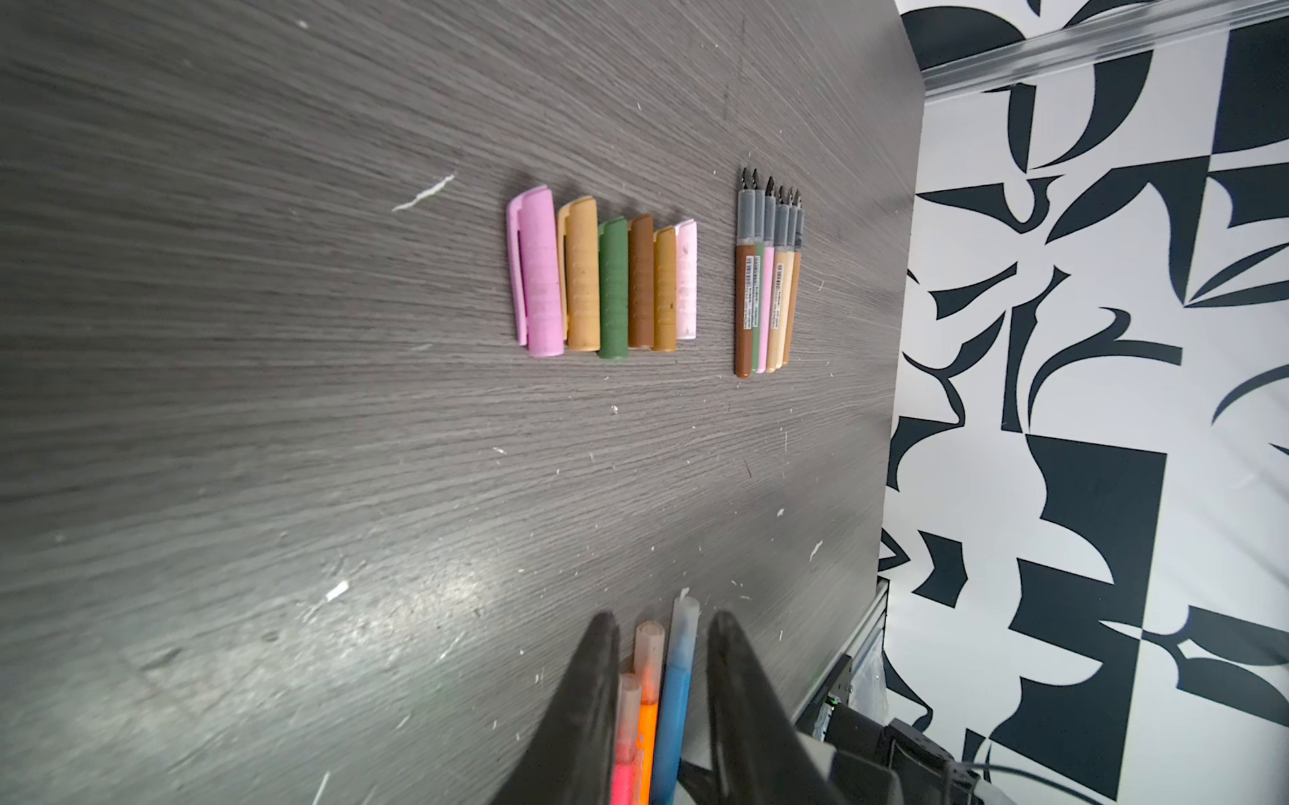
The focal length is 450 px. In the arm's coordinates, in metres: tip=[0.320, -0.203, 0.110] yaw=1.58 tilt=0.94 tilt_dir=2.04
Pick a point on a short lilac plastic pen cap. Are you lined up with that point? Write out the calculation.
Short lilac plastic pen cap: at (530, 213)
Going straight down, the gripper lands at: (435, 523)
Gap right in the image ≈ 0.033 m
Gap up in the image ≈ 0.102 m
Image right, in the arm's axes = (cos(yaw), sin(yaw)) = (cos(1.58), sin(1.58)) = (-0.009, 1.000)
Image up, in the arm's axes = (-sin(yaw), cos(yaw)) = (-1.000, -0.009)
Move = gap right · image right + gap up · image up = 0.033 · (-0.009, 1.000) + 0.102 · (-1.000, -0.009) = (-0.102, 0.032) m
Goal = tip + move = (0.320, -0.203) + (-0.102, 0.032) = (0.218, -0.171) m
Length of the move = √((-0.102)² + 0.032²) = 0.107 m
Lined up (within 0.02 m)? 0.107 ≥ 0.02, so no
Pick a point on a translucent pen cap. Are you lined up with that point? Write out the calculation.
Translucent pen cap: at (651, 638)
Going straight down, the gripper lands at: (435, 523)
Gap right in the image ≈ 0.107 m
Gap up in the image ≈ -0.091 m
Image right, in the arm's axes = (cos(yaw), sin(yaw)) = (cos(1.58), sin(1.58)) = (-0.009, 1.000)
Image up, in the arm's axes = (-sin(yaw), cos(yaw)) = (-1.000, -0.009)
Move = gap right · image right + gap up · image up = 0.107 · (-0.009, 1.000) + (-0.091) · (-1.000, -0.009) = (0.090, 0.108) m
Goal = tip + move = (0.320, -0.203) + (0.090, 0.108) = (0.410, -0.095) m
Length of the move = √(0.090² + 0.108²) = 0.141 m
Lined up (within 0.02 m)? 0.141 ≥ 0.02, so no
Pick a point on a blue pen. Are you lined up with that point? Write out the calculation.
Blue pen: at (673, 706)
Going straight down, the gripper lands at: (435, 523)
Gap right in the image ≈ 0.120 m
Gap up in the image ≈ -0.134 m
Image right, in the arm's axes = (cos(yaw), sin(yaw)) = (cos(1.58), sin(1.58)) = (-0.009, 1.000)
Image up, in the arm's axes = (-sin(yaw), cos(yaw)) = (-1.000, -0.009)
Move = gap right · image right + gap up · image up = 0.120 · (-0.009, 1.000) + (-0.134) · (-1.000, -0.009) = (0.133, 0.121) m
Goal = tip + move = (0.320, -0.203) + (0.133, 0.121) = (0.453, -0.082) m
Length of the move = √(0.133² + 0.121²) = 0.180 m
Lined up (within 0.02 m)? 0.180 ≥ 0.02, so no
